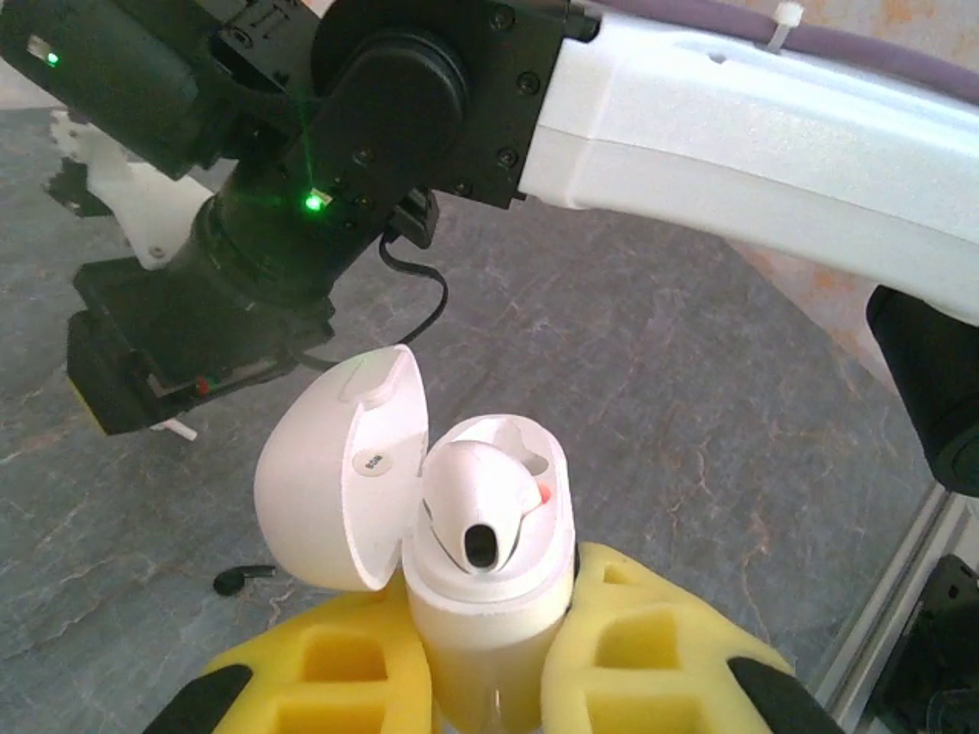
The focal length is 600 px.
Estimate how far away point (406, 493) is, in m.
0.08
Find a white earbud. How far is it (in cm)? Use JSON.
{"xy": [478, 490], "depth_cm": 6.6}
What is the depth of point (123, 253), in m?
0.43
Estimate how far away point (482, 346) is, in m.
0.50
